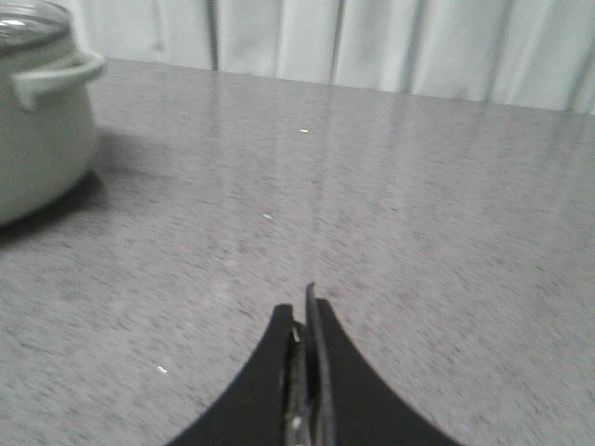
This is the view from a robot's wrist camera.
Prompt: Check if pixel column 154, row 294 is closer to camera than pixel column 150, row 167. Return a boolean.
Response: True

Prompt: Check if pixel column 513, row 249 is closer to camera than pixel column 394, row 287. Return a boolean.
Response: False

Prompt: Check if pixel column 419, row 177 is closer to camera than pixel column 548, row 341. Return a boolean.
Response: False

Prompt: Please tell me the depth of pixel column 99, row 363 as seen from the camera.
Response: 259 mm

